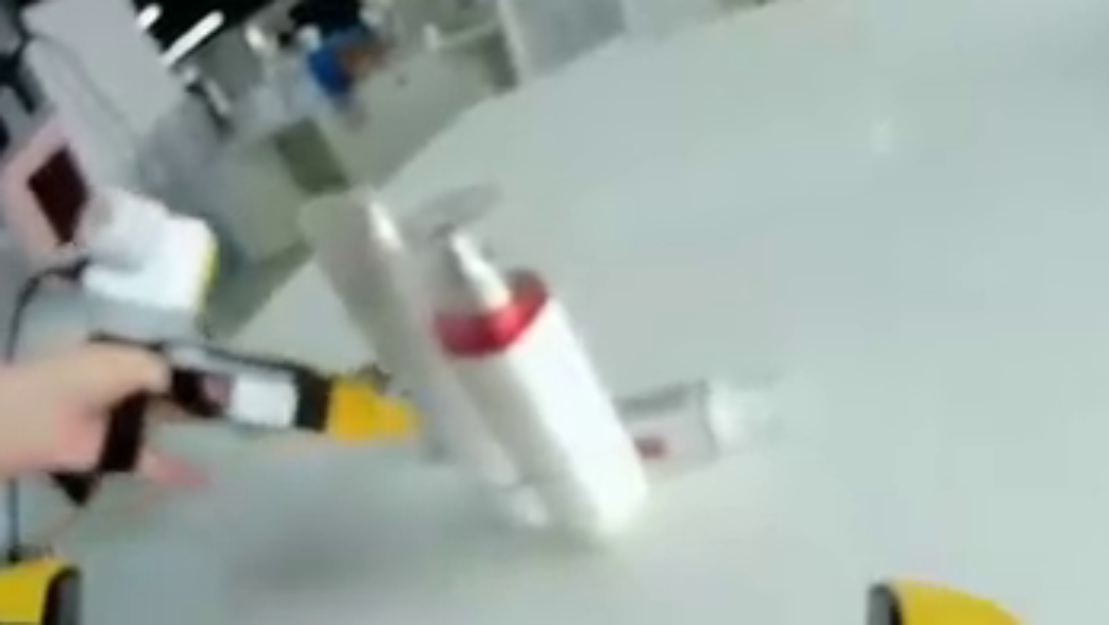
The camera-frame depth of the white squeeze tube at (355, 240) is 10 in.
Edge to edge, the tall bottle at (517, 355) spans 2 in.
